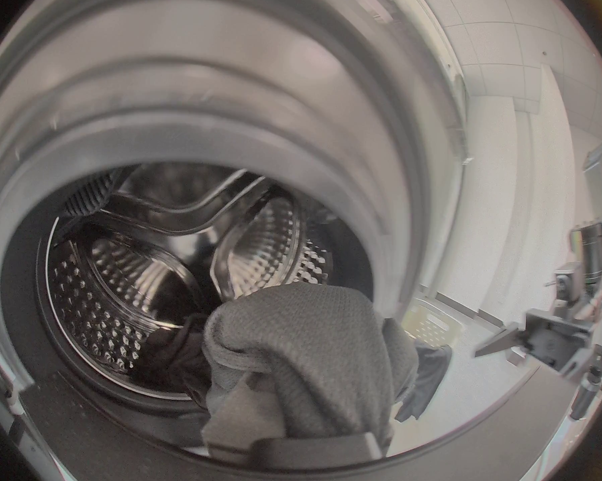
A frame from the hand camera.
The depth at the steel drum at (173, 258) is two hundred eighty-nine millimetres.
Of the two, pixel (178, 226) and pixel (231, 276), the farther is pixel (231, 276).
Depth-wise, of pixel (420, 206) and pixel (330, 79), the nearer is pixel (330, 79).
The distance between the lens and pixel (382, 182) is one hundred five millimetres.
Along the camera's viewing axis, pixel (331, 79) is sixty-two millimetres out.
The estimated distance from pixel (382, 182) to the steel drum at (173, 258) is three hundred sixty millimetres.
The range from the camera to pixel (400, 233) is one hundred thirty-nine millimetres.
